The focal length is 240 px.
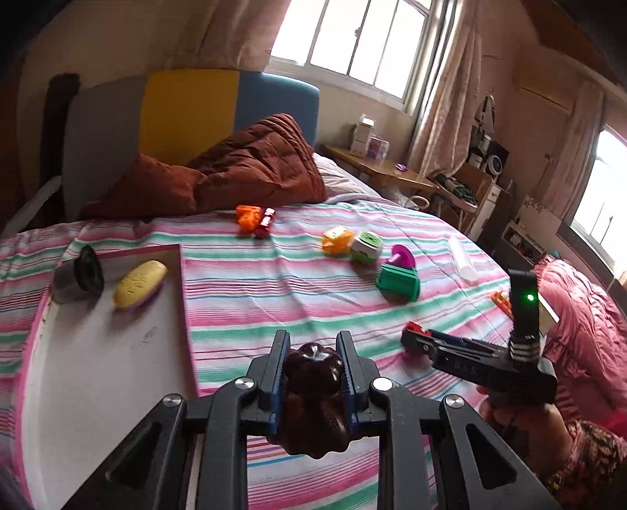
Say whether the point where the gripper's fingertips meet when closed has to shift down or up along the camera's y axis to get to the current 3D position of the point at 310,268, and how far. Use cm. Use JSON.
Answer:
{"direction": "up", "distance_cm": 4.3}

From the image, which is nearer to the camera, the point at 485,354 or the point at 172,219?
the point at 485,354

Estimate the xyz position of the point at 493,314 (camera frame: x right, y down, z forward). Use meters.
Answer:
(0.358, 0.080, 0.368)

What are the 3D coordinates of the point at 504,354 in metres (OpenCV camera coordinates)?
(0.184, 0.077, 0.164)

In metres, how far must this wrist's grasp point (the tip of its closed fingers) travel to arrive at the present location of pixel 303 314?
0.14

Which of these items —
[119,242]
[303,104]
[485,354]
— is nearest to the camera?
[485,354]

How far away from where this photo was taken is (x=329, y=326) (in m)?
0.27

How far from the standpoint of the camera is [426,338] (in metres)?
0.22

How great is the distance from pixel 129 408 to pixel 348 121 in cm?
158.3

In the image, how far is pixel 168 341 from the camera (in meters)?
0.19

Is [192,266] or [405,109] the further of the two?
[405,109]

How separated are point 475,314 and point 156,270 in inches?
19.03

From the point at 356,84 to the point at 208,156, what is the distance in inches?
46.41

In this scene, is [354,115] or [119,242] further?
[354,115]

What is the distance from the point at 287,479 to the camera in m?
0.13

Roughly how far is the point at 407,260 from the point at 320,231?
16.4 centimetres

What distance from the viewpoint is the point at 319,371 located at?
87mm

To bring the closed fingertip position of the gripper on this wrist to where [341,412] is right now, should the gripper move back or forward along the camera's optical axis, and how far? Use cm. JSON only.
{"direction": "back", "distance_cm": 4.8}

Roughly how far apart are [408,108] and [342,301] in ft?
5.90

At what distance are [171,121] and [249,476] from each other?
3.272ft

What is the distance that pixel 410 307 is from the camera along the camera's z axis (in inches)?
13.09

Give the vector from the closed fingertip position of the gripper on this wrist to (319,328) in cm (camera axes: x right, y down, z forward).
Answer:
(1.0, 2.5, 13.0)

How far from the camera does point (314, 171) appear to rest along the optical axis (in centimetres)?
55.8

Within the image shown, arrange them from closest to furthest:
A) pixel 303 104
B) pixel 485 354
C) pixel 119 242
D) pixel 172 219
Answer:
pixel 485 354
pixel 119 242
pixel 172 219
pixel 303 104

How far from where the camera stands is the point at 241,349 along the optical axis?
21.6 cm

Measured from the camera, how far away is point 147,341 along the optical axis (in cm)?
18.5

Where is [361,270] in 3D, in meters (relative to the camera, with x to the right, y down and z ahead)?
(0.081, -0.006, 0.379)
